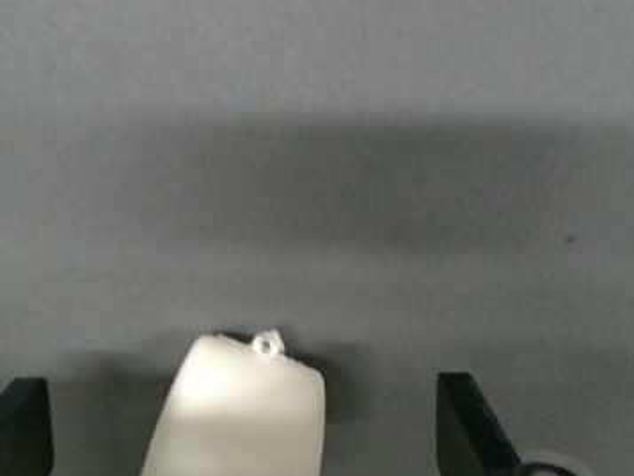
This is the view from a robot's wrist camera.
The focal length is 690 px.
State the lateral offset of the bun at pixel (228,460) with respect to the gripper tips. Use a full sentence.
To line the gripper up with the bun at pixel (228,460), it needs to move 0.002 m to the left.
